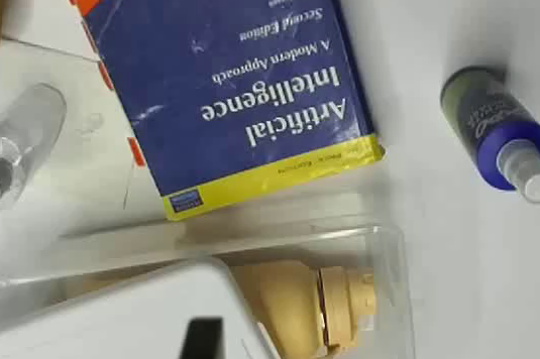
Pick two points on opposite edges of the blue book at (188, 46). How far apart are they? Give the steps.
Physical span ≈ 18.1 cm
Edges: (107, 71), (337, 3)
Span in the image = √((337 − 107)² + (71 − 3)²) = 240 px
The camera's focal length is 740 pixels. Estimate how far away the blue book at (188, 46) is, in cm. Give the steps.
Depth = focal length × physical span ÷ span in the image = 740 × 18.1 ÷ 240 = 55.8 cm
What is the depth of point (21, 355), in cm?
59.6
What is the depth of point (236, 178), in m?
0.608
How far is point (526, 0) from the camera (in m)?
0.577
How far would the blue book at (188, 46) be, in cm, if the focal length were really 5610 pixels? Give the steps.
Depth = focal length × physical span ÷ span in the image = 5610 × 18.1 ÷ 240 = 423.1 cm
